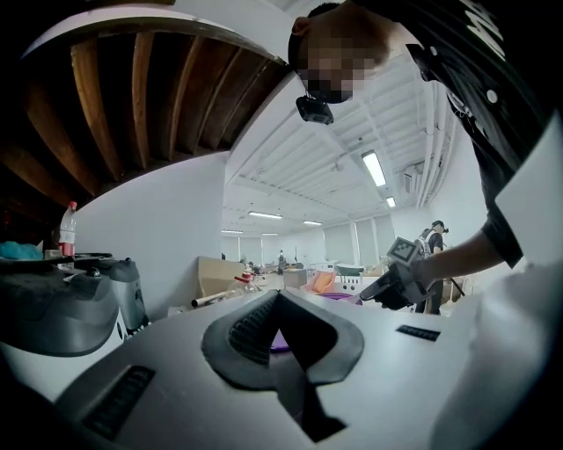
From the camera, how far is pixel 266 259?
19.047 ft

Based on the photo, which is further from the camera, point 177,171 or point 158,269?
point 177,171

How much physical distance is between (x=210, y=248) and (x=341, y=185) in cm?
305.2

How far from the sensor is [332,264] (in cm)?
533.8

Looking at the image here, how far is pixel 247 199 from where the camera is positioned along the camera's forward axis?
3416 mm

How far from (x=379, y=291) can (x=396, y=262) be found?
0.262 feet

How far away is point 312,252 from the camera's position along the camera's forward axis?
18.670 feet

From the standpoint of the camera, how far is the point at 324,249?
5490mm

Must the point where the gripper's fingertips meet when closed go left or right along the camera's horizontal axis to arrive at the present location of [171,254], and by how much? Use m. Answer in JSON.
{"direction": "left", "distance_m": 1.025}

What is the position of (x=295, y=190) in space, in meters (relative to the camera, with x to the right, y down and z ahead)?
(0.427, -0.870, 3.206)

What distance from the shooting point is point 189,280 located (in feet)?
3.727

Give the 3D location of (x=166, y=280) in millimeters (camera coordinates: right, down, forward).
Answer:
(-1045, 525, 977)

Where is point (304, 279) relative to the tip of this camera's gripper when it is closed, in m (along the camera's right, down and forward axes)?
(0.966, 1.900, 4.437)

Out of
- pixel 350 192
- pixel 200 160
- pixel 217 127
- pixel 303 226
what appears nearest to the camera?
pixel 217 127

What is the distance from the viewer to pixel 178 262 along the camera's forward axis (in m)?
1.090

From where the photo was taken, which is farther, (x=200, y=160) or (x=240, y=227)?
(x=240, y=227)

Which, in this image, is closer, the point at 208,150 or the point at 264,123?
the point at 264,123

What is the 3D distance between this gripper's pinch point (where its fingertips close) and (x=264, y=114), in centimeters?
141.8

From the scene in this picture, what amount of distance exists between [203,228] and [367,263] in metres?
5.678

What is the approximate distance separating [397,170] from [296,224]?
374.7 centimetres

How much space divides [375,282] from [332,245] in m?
5.554

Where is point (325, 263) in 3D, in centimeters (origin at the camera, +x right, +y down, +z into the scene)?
(208.4, 165.5, 544.8)

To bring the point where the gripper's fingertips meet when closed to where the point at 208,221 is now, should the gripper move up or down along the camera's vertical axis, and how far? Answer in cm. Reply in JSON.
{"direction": "up", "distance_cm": 9.1}

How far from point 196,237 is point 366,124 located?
2453 millimetres

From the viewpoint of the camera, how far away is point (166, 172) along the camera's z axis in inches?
42.54

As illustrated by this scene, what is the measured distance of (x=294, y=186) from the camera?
9.896ft

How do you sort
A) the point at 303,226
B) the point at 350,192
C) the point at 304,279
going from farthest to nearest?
the point at 303,226 → the point at 304,279 → the point at 350,192
